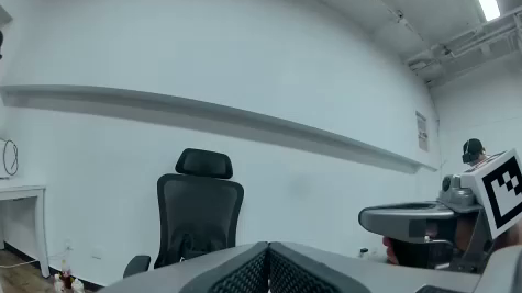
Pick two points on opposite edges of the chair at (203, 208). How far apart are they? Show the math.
Real size: about 47.2 cm
Edge pixels: (158, 207), (239, 210)
Size in the image = sqrt((239 - 158)^2 + (210 - 207)^2) = 81 px
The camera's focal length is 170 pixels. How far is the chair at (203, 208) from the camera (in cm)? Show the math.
Depth = focal length * real size / size in the image = 170 * 47.2 / 81 = 99.1 cm
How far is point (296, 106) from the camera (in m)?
1.130
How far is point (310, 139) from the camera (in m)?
1.331
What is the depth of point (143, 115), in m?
0.936
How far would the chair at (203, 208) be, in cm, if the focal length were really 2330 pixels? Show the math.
Depth = focal length * real size / size in the image = 2330 * 47.2 / 81 = 1357.7 cm
